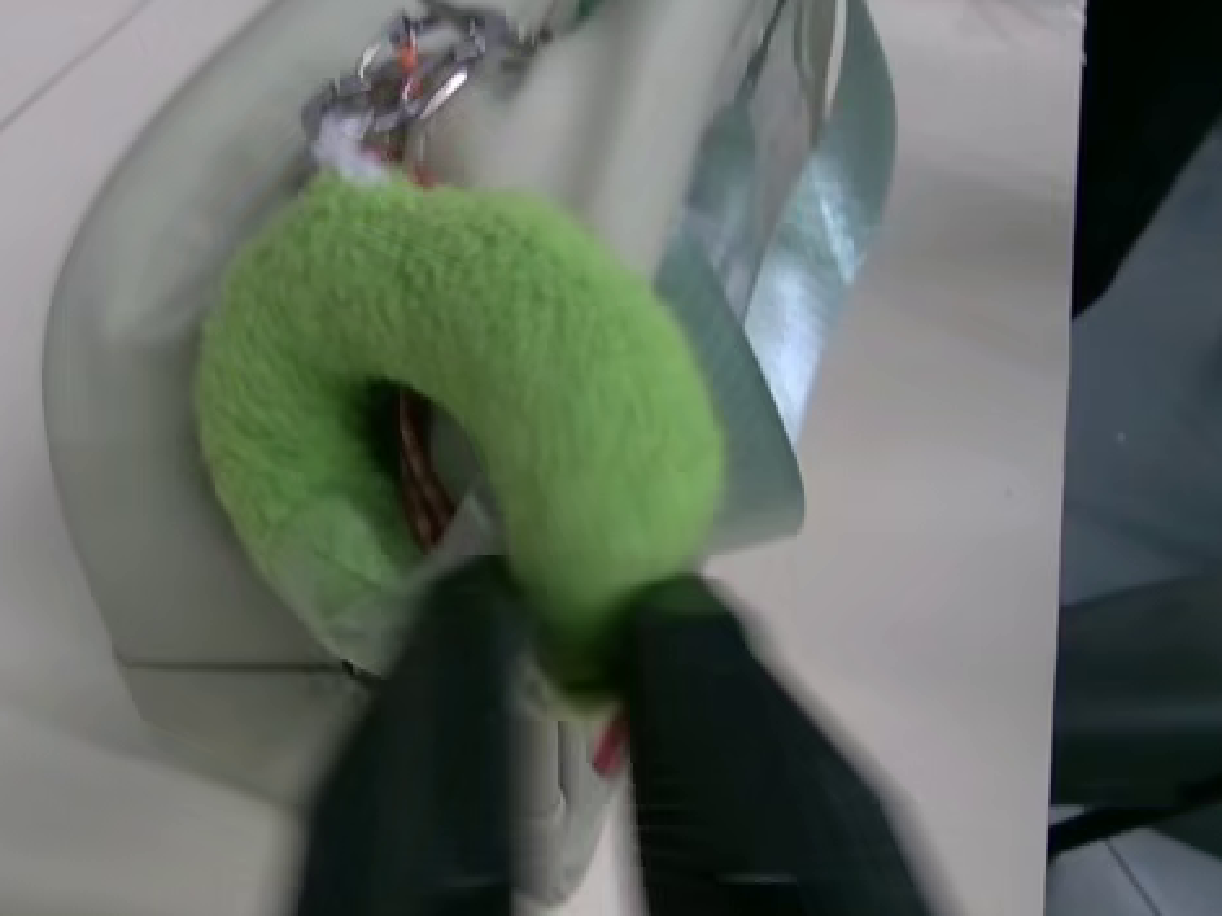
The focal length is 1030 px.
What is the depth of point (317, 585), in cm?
10.2
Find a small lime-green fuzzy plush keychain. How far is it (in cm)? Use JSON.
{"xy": [478, 299], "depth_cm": 8.5}
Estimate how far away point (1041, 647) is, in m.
0.261
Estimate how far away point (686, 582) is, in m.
0.083
